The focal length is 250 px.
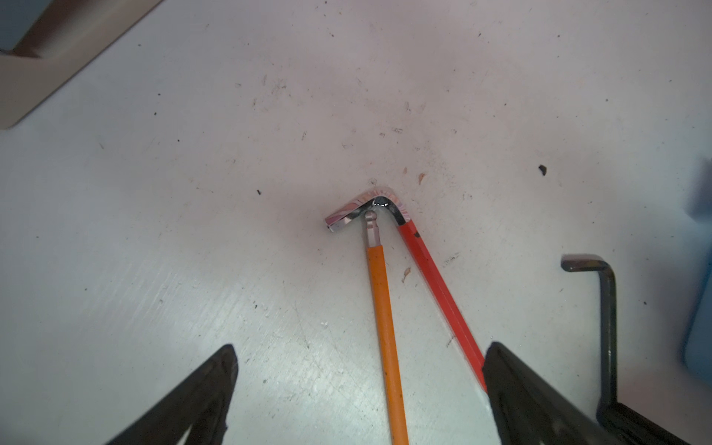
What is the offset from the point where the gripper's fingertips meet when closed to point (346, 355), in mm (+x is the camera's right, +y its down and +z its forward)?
(-7, 35, 72)

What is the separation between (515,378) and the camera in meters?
0.074

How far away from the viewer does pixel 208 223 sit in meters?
0.152

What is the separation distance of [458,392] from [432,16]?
0.254 metres

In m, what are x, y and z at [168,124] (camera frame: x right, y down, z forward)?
(-0.114, -0.053, 0.149)

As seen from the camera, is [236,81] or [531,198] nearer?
[236,81]

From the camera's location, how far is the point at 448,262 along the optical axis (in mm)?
180

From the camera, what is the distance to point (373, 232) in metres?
0.161

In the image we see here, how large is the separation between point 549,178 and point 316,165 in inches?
7.08

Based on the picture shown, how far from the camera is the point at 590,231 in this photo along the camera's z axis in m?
0.201

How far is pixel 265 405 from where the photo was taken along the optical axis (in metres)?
0.157

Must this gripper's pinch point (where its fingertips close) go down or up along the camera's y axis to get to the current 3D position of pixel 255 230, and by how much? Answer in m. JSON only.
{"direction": "up", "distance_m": 0.044}

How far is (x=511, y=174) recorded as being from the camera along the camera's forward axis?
0.189 meters

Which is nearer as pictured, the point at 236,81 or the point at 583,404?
the point at 236,81

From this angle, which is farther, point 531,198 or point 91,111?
point 531,198

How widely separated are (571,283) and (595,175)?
0.084m

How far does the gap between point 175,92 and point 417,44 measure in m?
0.161

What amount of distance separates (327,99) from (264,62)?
0.045 meters

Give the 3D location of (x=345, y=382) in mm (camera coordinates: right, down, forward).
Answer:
(-9, 102, 166)

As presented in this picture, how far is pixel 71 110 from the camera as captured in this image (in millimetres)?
141

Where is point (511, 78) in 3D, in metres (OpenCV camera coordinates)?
(0.116, -0.099, 0.190)

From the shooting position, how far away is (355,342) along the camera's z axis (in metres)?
0.167

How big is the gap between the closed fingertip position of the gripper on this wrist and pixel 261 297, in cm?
8.8

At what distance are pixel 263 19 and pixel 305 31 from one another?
2.7 cm

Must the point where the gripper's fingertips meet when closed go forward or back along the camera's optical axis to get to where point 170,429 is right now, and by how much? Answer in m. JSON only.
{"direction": "back", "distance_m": 0.028}
